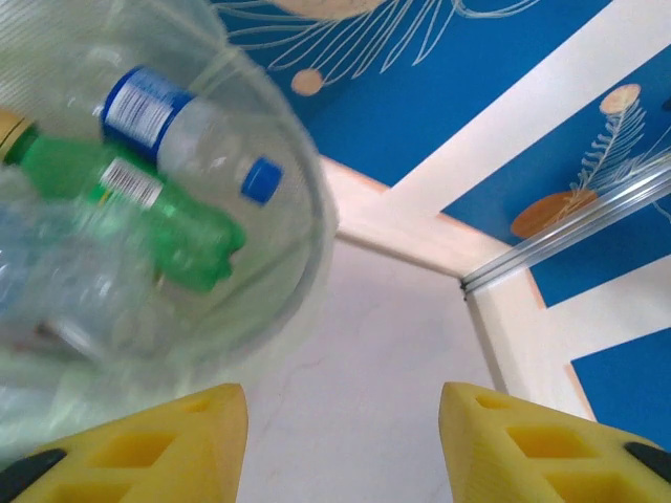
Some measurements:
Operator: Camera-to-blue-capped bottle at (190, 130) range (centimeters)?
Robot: 25.7 centimeters
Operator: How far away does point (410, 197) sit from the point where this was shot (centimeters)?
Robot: 69.6 centimeters
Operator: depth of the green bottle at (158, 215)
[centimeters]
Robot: 25.5 centimeters
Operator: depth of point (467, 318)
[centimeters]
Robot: 87.2 centimeters
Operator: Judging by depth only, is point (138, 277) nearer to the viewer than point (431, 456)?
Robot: yes
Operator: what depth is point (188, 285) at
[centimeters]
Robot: 27.6 centimeters
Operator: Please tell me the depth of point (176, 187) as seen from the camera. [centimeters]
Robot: 27.0 centimeters
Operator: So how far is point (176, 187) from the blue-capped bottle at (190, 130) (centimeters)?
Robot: 3.8 centimeters
